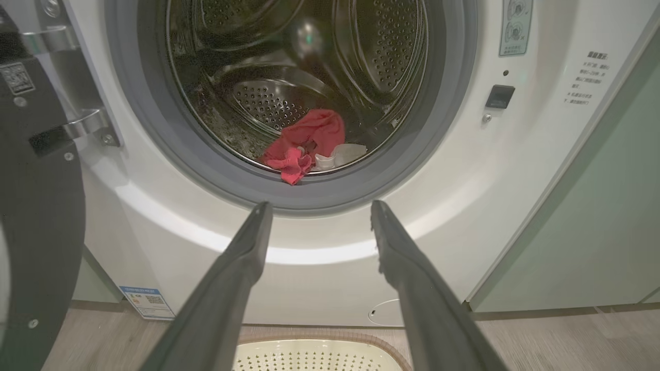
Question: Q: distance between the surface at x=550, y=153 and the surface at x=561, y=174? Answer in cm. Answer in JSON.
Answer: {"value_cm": 6.5}

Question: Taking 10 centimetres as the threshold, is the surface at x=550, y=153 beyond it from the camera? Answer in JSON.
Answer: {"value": true}

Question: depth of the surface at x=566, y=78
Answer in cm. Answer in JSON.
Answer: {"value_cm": 22.0}

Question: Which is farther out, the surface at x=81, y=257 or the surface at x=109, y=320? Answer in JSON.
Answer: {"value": "surface at x=109, y=320"}

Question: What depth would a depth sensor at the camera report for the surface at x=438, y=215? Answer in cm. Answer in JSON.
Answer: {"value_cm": 33.0}

